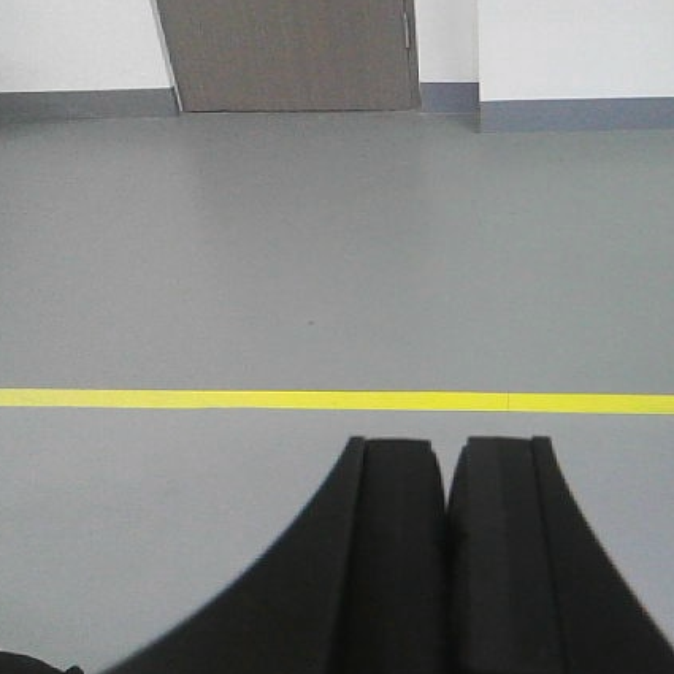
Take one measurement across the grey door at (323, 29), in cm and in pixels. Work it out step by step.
Real size ≈ 93.3 cm
Endpoints: (162, 29), (414, 29)
Apparent size = 414 - 162 = 252 px
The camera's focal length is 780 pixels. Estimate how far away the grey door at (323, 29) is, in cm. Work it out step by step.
Distance from the camera = focal length · real size / apparent size = 780 · 93.3 / 252 = 288.8 cm
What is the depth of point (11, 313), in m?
1.90
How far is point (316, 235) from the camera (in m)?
2.15
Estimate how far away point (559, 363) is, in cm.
160.3
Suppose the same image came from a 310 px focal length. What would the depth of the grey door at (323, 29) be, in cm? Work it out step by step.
Distance from the camera = focal length · real size / apparent size = 310 · 93.3 / 252 = 114.8 cm
